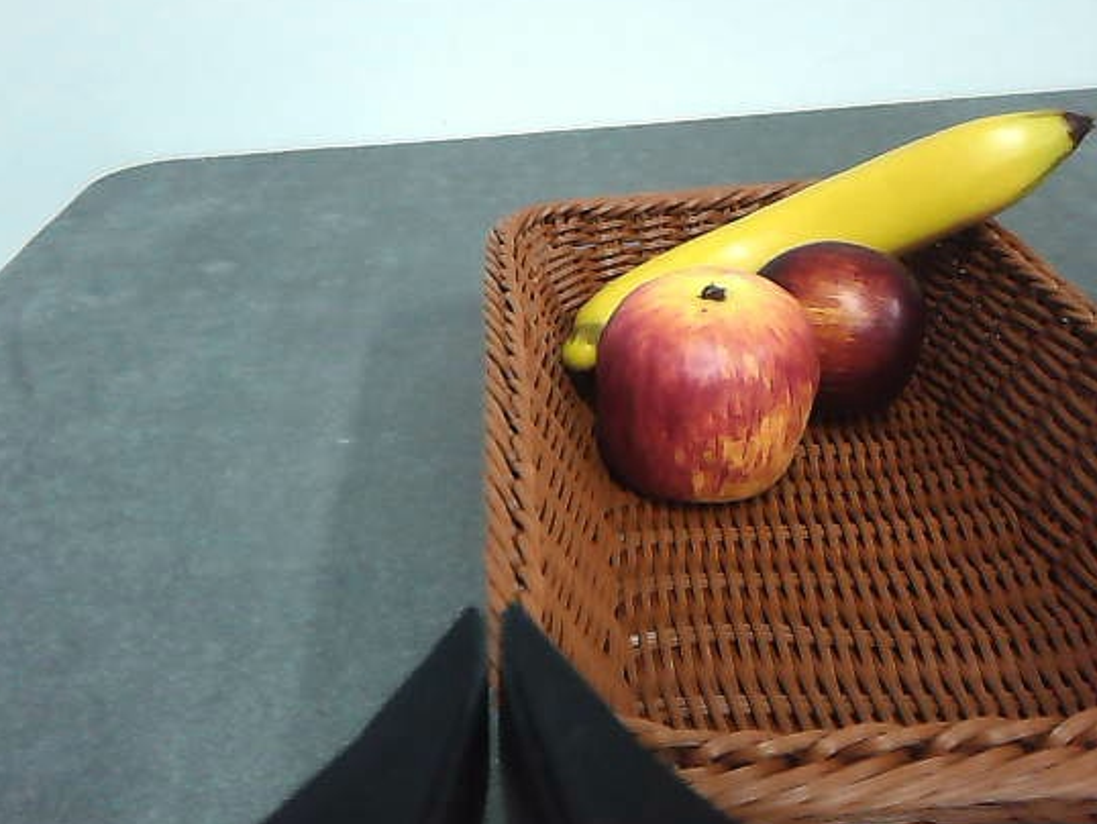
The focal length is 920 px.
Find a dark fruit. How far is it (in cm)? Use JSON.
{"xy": [845, 319], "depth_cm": 31.1}
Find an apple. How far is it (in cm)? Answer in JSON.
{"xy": [706, 386], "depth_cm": 27.3}
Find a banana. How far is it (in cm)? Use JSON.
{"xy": [845, 207], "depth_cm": 35.3}
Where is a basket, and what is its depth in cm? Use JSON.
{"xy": [971, 776], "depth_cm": 16.9}
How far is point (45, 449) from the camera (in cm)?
37.6
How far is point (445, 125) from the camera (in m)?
0.69
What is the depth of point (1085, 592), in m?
0.26
